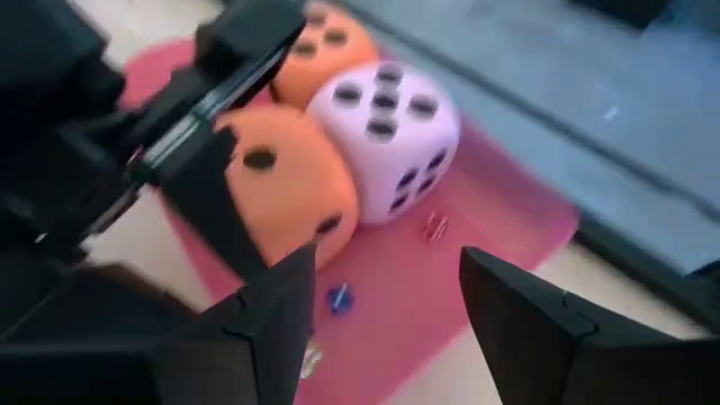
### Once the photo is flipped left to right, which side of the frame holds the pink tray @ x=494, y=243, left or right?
Left.

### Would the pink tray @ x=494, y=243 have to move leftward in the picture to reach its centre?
Yes.

